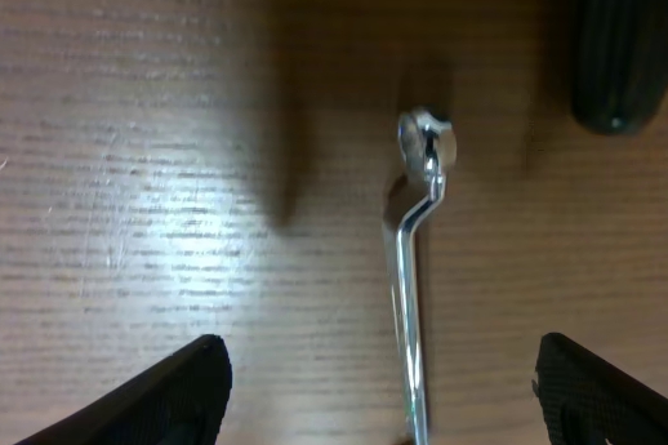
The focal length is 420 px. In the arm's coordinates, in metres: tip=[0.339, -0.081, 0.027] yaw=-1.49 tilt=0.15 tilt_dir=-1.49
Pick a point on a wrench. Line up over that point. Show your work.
Wrench: at (410, 306)
Spot straight below the gripper: (357, 273)
Offset right in the picture ≈ 0.017 m
Offset up in the picture ≈ -0.012 m
Picture right, in the arm's axes = (cos(yaw), sin(yaw)) = (cos(-1.49), sin(-1.49)) = (0.081, -0.997)
Picture up, in the arm's axes = (-sin(yaw), cos(yaw)) = (0.997, 0.081)
Move = offset right × picture right + offset up × picture up = 0.017 × (0.081, -0.997) + (-0.012) × (0.997, 0.081) = (-0.011, -0.018) m
Target = tip + move = (0.339, -0.081) + (-0.011, -0.018) = (0.328, -0.099) m
Length of the move = √((-0.011)² + (-0.018)²) = 0.021 m
Already lined up (within 0.02 m)? 0.021 ≥ 0.02, so no
